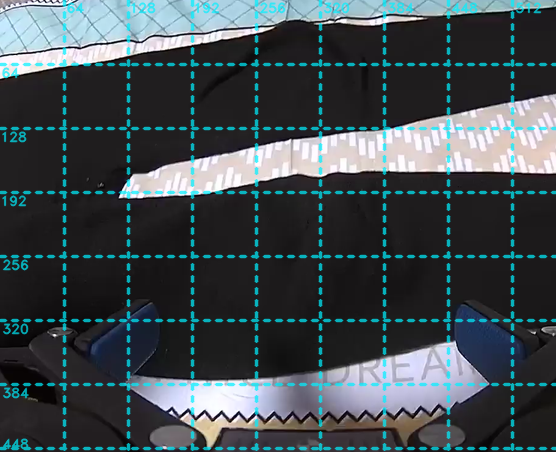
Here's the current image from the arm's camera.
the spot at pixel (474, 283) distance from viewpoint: 23.9 cm.
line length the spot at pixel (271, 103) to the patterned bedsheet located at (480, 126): 15.7 cm.
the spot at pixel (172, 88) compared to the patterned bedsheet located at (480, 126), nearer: The patterned bedsheet located at (480, 126).
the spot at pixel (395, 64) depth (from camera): 33.6 cm.
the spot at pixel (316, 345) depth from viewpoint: 24.4 cm.
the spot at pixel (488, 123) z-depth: 29.7 cm.
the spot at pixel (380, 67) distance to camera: 33.6 cm.
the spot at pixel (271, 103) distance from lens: 34.0 cm.
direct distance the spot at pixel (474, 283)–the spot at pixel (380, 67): 18.7 cm.
